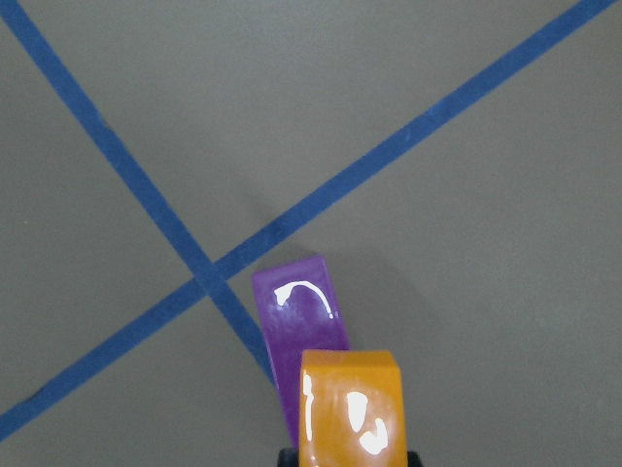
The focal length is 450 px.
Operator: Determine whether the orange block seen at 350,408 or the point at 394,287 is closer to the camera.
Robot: The orange block seen at 350,408
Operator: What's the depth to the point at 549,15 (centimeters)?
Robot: 20.0 cm
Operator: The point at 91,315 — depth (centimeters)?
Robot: 19.9 cm
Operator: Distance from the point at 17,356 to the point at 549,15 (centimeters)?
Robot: 28.2 cm
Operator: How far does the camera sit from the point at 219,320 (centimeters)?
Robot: 20.0 cm
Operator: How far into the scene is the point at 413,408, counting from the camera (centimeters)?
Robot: 20.1 cm
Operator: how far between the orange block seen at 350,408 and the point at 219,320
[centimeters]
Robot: 8.5 cm
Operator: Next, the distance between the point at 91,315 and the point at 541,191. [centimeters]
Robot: 20.8 cm
